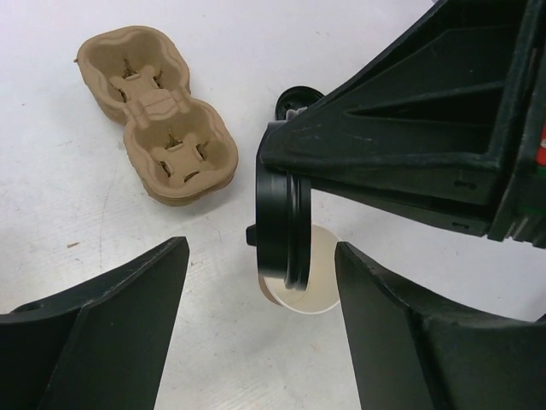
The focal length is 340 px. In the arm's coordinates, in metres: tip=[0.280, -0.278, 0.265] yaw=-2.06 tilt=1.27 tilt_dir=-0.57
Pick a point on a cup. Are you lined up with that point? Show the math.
Cup: at (319, 298)
Going straight down, the gripper lands at: (259, 247)
Offset right in the image ≈ 0.097 m
Offset up in the image ≈ 0.001 m
Image right, in the arm's axes = (cos(yaw), sin(yaw)) = (cos(-2.06), sin(-2.06)) = (-0.470, -0.883)
Image up, in the arm's axes = (-sin(yaw), cos(yaw)) = (0.883, -0.470)
Move = offset right × image right + offset up × image up = 0.097 × (-0.470, -0.883) + 0.001 × (0.883, -0.470) = (-0.045, -0.086) m
Goal = tip + move = (0.280, -0.278) + (-0.045, -0.086) = (0.235, -0.364) m
Distance to move = √((-0.045)² + (-0.086)²) = 0.097 m
Lined up (within 0.02 m)? 0.097 ≥ 0.02, so no
